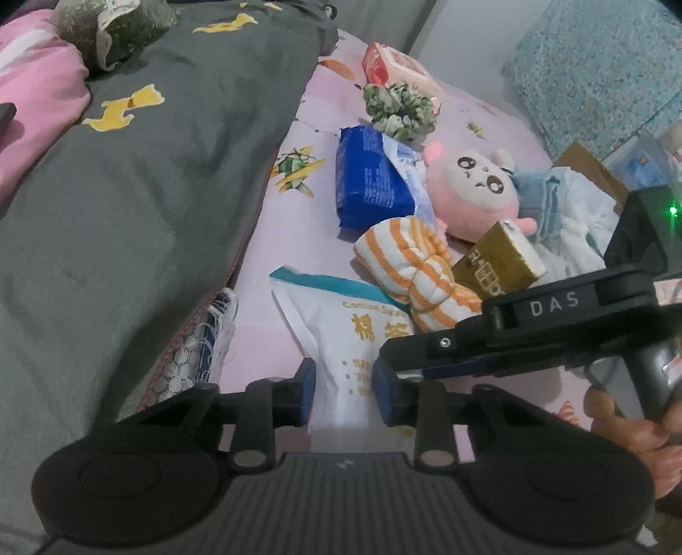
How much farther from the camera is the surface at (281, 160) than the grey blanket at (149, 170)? 0.106 m
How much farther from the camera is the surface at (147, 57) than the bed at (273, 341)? 0.052 m
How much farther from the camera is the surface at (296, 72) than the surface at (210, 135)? 0.124 m
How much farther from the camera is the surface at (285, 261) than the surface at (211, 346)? 0.049 m
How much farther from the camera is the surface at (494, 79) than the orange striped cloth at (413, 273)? 1.498 m
